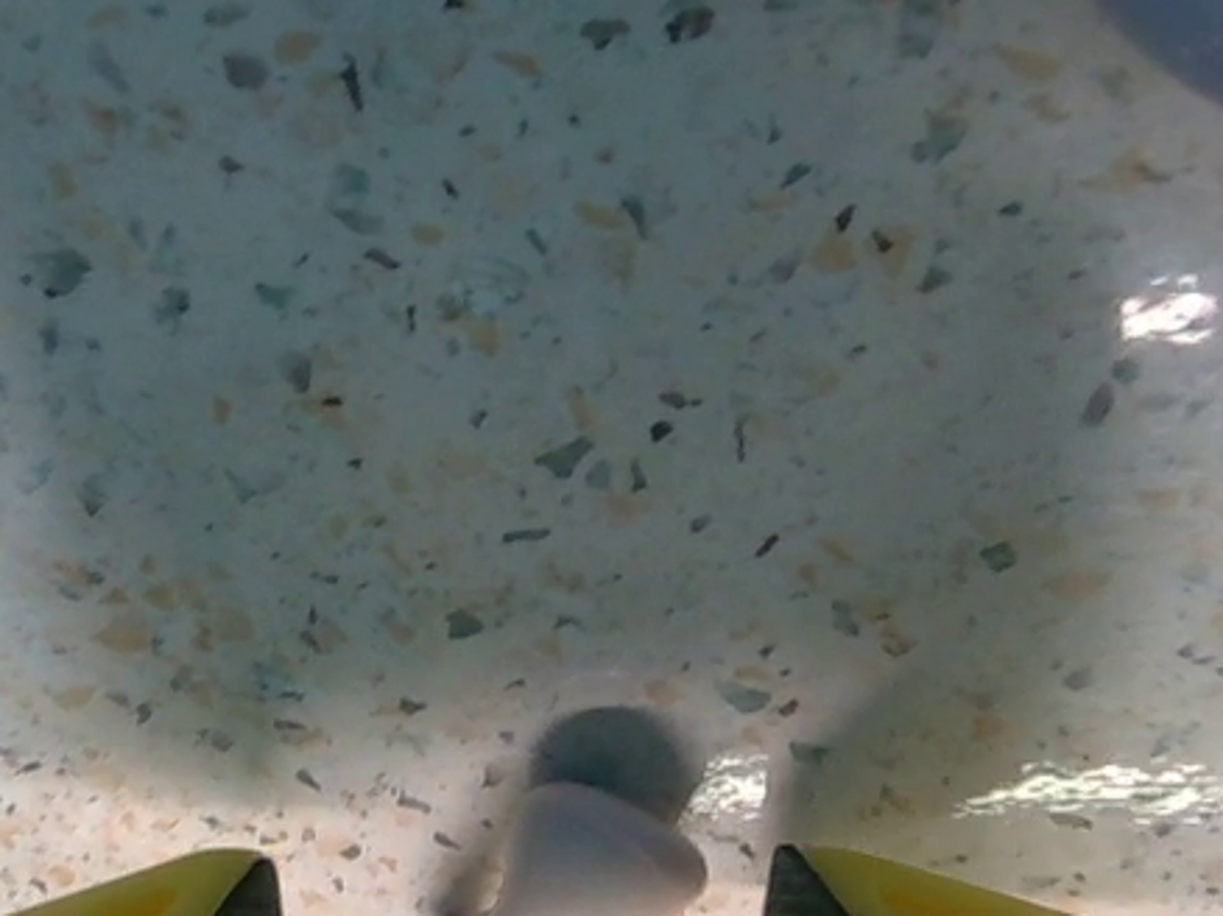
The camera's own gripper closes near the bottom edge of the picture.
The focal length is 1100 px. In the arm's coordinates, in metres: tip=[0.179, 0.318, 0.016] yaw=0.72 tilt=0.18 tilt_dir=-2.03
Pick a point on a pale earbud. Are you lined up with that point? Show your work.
Pale earbud: pixel (573, 872)
Going straight down, the gripper lands at: (523, 903)
Offset right in the image: about 0.004 m
Offset up in the image: about 0.008 m
Image right, in the arm's axes = (cos(yaw), sin(yaw)) = (cos(0.72), sin(0.72)) = (0.752, 0.659)
Image up, in the arm's axes = (-sin(yaw), cos(yaw)) = (-0.659, 0.752)
Move = offset right * image right + offset up * image up = 0.004 * (0.752, 0.659) + 0.008 * (-0.659, 0.752) = (-0.002, 0.009) m
New position = tip + move = (0.179, 0.318) + (-0.002, 0.009) = (0.177, 0.327) m
Distance to move = sqrt((-0.002)^2 + 0.009^2) = 0.009 m
Lined up (within 0.02 m)? 0.009 < 0.02, so yes
